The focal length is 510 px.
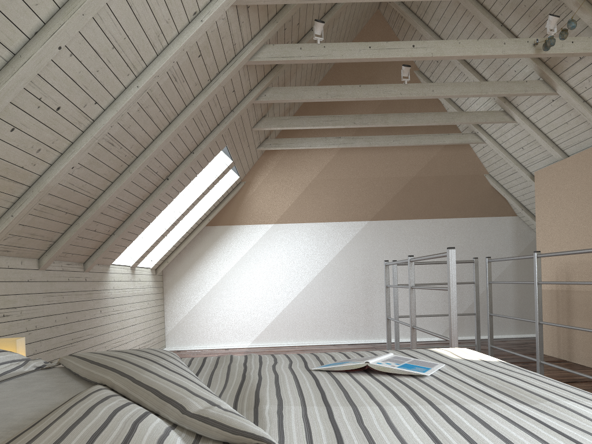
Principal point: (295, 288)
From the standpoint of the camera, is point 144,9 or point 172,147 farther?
point 172,147

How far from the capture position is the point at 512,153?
4470mm

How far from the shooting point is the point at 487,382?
1089mm

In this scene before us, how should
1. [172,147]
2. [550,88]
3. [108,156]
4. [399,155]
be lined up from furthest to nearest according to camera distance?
[399,155]
[550,88]
[172,147]
[108,156]

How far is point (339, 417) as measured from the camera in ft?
2.69

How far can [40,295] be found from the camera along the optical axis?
265 cm

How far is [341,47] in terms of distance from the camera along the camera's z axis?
2.73 metres

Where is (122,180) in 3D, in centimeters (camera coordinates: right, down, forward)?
(-90, -56, 265)

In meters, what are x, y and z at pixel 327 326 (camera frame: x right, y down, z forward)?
(0.33, 0.41, 5.39)

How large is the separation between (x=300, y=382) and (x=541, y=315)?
8.57ft

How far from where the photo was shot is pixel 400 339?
5.39 metres

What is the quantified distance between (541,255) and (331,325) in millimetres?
2596

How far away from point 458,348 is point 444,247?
155 inches

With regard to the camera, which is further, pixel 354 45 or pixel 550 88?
pixel 550 88

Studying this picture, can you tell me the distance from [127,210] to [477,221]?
12.3 ft

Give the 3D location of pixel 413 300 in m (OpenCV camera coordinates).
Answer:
(0.74, 0.08, 3.19)

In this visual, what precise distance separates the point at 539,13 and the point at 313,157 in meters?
2.34

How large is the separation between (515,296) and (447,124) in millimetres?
2306

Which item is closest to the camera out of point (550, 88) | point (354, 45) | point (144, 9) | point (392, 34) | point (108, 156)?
point (144, 9)

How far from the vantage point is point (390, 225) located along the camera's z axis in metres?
5.39

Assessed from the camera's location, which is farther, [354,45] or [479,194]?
[479,194]

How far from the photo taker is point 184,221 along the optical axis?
4.86 meters

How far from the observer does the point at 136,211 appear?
325cm
